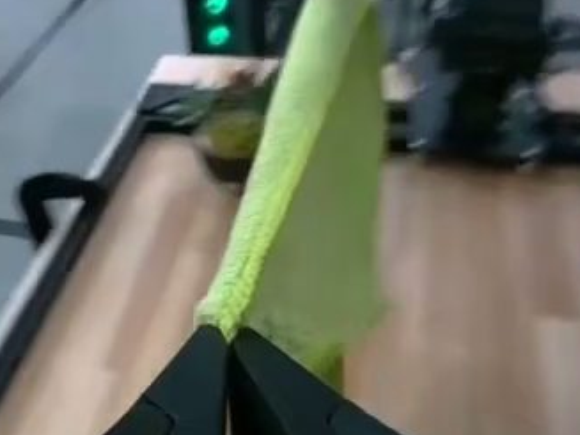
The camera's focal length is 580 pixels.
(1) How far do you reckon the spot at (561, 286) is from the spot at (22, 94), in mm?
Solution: 2335 mm.
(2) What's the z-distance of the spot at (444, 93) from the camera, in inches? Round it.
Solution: 27 in.
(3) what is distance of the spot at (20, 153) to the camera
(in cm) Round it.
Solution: 204 cm.
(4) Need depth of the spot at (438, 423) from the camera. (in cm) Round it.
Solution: 43 cm.
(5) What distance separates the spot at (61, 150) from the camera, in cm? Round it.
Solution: 205 cm.
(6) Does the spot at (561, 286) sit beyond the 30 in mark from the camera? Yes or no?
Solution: No.
